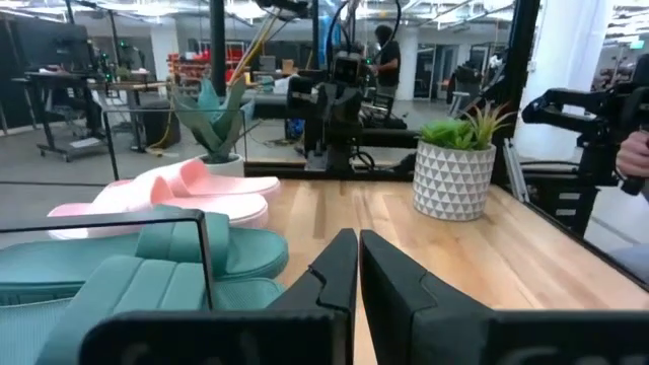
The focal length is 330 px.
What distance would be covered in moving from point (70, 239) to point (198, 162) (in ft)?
0.918

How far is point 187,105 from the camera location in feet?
2.154

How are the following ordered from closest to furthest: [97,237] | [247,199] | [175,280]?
[175,280] < [97,237] < [247,199]

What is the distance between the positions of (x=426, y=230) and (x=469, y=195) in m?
0.136

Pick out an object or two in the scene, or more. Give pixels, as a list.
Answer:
- slides (153,265)

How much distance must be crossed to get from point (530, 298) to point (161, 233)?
47.7 centimetres

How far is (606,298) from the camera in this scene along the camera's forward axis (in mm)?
458

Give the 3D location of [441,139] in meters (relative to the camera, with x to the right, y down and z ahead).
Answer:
(0.251, -0.102, 0.718)

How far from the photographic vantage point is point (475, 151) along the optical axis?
67.3cm

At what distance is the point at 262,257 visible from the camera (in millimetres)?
357

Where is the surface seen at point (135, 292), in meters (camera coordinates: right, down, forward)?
(-0.137, 0.076, 0.233)

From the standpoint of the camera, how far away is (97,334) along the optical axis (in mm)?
35

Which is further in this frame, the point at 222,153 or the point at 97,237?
the point at 222,153

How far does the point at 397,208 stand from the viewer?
0.747 m

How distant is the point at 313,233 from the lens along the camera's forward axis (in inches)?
24.83

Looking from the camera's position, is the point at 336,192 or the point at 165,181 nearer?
the point at 165,181

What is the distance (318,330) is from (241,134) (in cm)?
70.9

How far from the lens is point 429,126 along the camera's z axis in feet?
2.413
